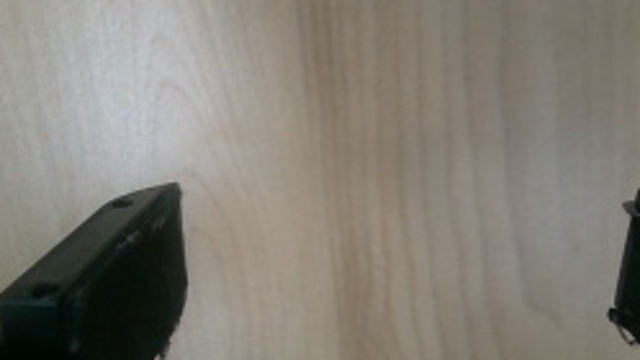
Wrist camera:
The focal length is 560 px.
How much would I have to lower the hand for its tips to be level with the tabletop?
The tips are 84 millimetres up.
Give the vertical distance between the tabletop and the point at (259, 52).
Its height is 0 millimetres.
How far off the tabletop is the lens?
It's 190 millimetres up.
